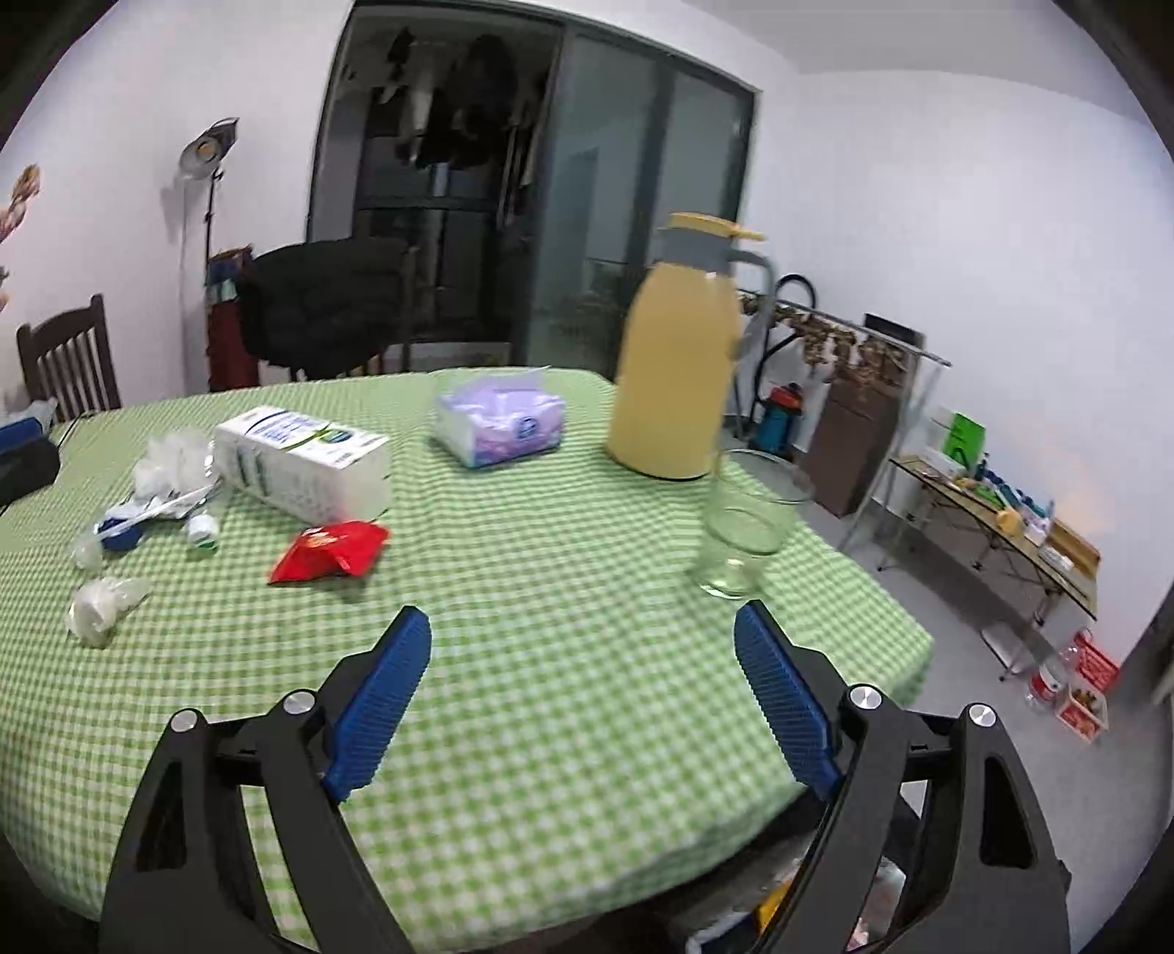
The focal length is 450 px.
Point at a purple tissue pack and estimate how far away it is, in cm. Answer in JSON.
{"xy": [503, 426], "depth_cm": 48.4}
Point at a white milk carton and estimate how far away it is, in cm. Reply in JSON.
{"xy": [301, 463], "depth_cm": 33.1}
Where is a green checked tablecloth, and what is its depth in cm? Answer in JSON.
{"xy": [529, 661], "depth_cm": 28.0}
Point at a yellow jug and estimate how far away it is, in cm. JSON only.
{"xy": [683, 353], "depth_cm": 47.0}
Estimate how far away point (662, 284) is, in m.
0.463
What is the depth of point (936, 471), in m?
1.553
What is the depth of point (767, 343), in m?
2.691
